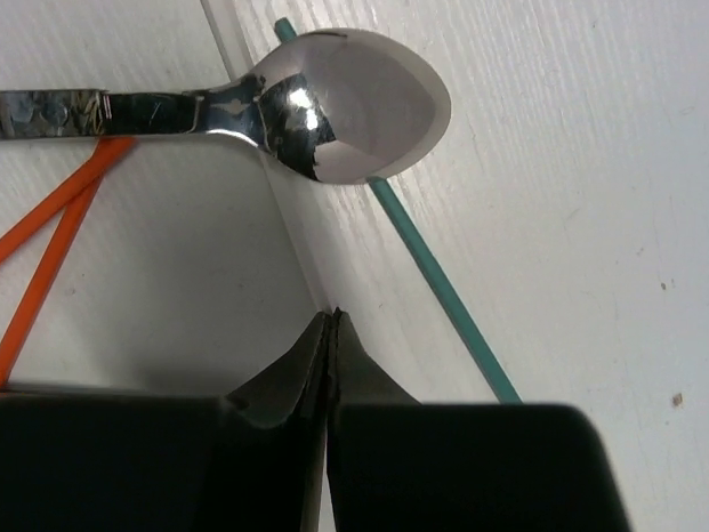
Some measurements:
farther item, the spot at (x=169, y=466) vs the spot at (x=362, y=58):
the spot at (x=362, y=58)
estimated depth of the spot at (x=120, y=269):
13.8 cm
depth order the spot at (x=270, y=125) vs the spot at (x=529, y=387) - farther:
the spot at (x=529, y=387)
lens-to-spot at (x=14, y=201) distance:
12.8 cm
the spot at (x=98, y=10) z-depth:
11.9 cm
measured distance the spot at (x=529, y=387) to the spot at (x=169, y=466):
17.1 cm
